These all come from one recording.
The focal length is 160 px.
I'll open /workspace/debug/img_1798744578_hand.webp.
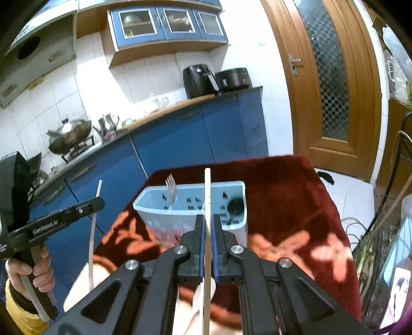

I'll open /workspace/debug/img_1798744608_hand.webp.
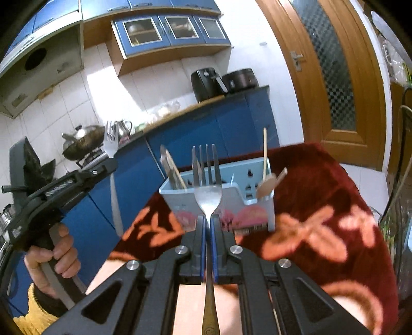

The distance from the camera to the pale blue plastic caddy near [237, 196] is 22.3 cm.
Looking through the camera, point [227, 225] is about 26.1 cm away.
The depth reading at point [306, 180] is 30.3 cm.
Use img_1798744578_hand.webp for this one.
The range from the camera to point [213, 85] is 103.8 cm.
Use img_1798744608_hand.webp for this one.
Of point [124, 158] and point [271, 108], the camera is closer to point [124, 158].
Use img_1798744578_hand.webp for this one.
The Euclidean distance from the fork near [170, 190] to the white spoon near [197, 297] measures 17.7 cm.
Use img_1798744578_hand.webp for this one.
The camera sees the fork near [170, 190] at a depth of 25.6 cm.
